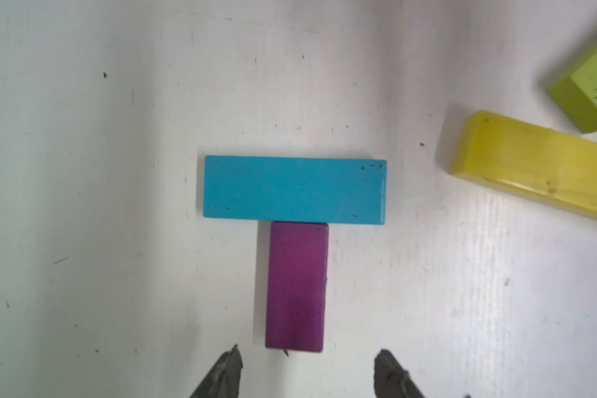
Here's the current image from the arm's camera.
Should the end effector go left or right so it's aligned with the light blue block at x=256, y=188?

Left

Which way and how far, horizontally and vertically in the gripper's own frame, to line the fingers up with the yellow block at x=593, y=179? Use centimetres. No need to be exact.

13 cm to the right; 4 cm up

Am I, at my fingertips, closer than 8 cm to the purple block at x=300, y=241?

Yes

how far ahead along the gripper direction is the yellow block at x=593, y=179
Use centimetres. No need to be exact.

About 5 cm

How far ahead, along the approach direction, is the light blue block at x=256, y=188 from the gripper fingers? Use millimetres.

About 63 mm

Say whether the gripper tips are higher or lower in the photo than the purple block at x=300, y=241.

Lower

